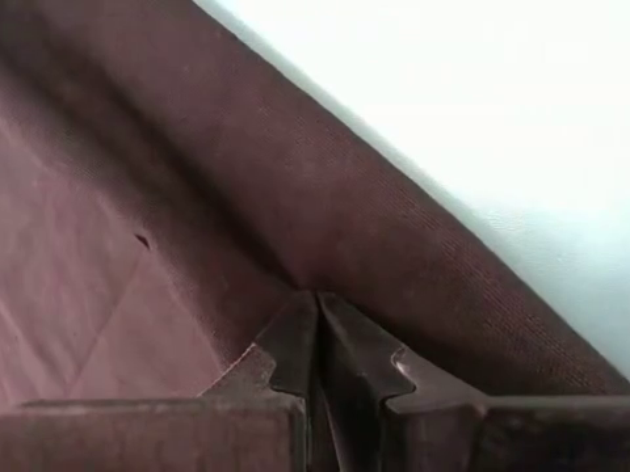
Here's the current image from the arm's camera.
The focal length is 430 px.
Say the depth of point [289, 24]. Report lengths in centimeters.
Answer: 11.0
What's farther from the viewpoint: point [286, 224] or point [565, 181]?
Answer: point [286, 224]
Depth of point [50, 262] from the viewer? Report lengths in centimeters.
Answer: 17.1
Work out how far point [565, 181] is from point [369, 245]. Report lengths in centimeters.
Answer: 4.2
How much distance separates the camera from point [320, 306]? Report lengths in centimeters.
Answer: 9.7
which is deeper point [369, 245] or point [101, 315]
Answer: point [101, 315]
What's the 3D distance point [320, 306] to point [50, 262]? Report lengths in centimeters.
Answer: 13.7
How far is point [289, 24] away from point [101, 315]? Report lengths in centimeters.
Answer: 12.5
